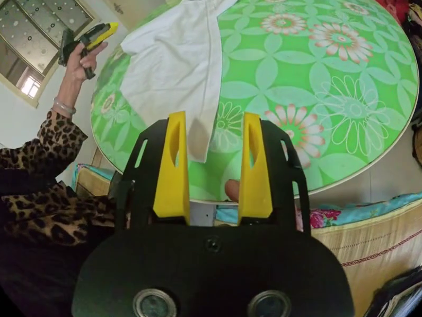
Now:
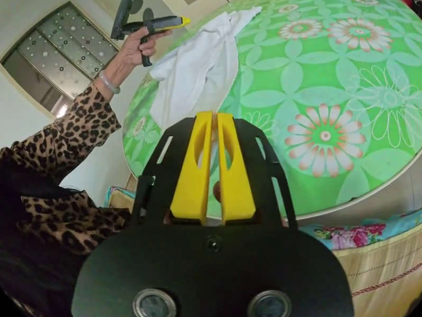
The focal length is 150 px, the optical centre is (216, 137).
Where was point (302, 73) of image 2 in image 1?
[277, 70]
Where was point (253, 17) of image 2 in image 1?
[238, 1]
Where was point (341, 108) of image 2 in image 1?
[308, 111]
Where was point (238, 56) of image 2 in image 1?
[219, 41]
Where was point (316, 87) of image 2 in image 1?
[288, 87]
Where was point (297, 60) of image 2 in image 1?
[274, 56]
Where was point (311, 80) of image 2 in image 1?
[284, 79]
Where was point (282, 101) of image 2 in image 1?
[254, 95]
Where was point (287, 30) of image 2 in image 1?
[269, 21]
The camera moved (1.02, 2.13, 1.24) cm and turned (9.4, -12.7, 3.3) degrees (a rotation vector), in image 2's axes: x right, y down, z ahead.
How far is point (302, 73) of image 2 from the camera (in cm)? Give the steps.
In image 1: (277, 70)
Lens distortion: too large to triangulate
Depth ≈ 22.9 cm
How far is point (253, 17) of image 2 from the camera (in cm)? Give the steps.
In image 1: (238, 1)
Lens distortion: too large to triangulate
Depth ≈ 47.6 cm
